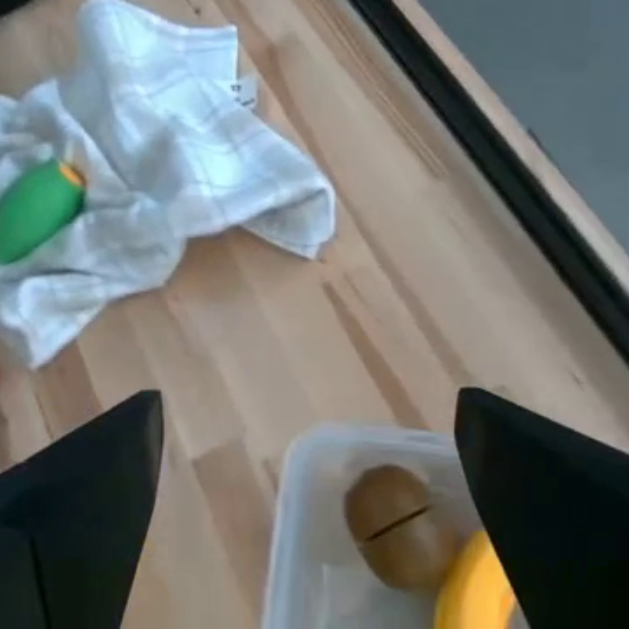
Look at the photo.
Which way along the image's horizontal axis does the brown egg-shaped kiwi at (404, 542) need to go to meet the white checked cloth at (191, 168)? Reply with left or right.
left
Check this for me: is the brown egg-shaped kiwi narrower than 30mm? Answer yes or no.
no
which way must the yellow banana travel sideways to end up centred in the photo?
left
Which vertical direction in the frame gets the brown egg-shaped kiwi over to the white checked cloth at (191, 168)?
up
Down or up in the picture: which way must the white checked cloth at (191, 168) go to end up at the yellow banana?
down
